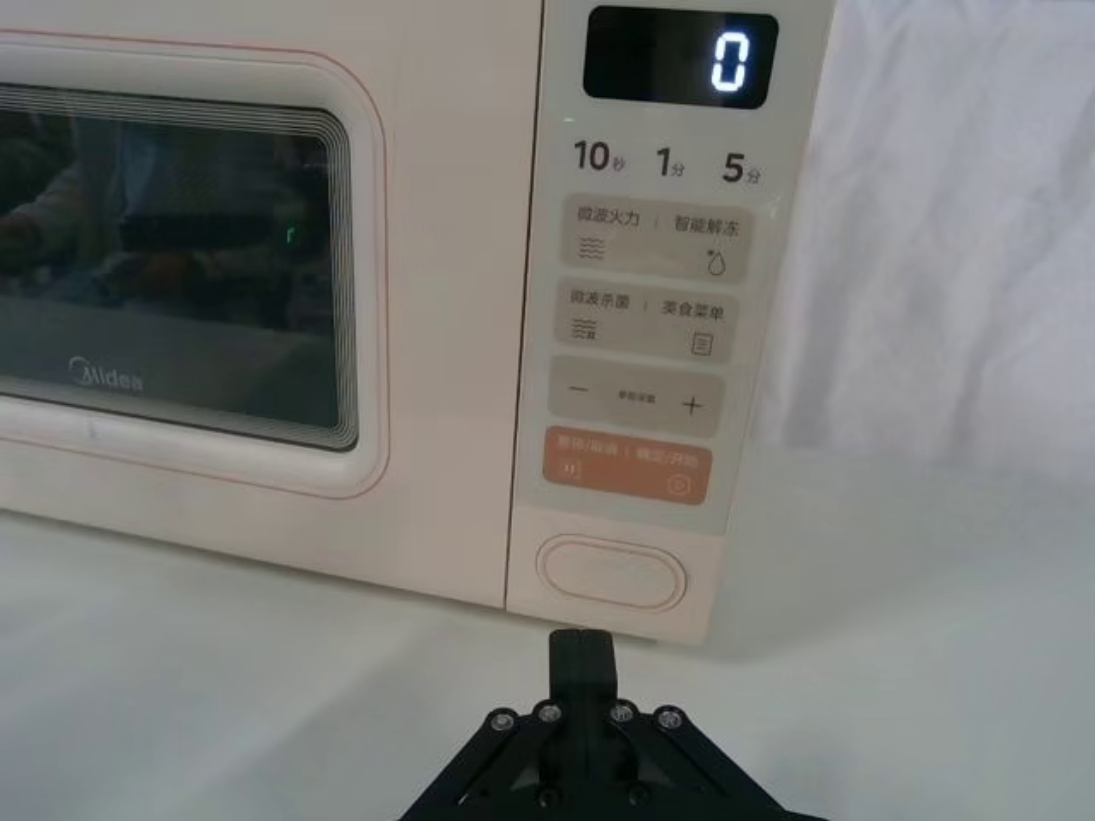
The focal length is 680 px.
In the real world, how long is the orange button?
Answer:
Roughly 5.9 cm.
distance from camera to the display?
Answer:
Roughly 19.0 cm.
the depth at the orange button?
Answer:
Roughly 24.1 cm.
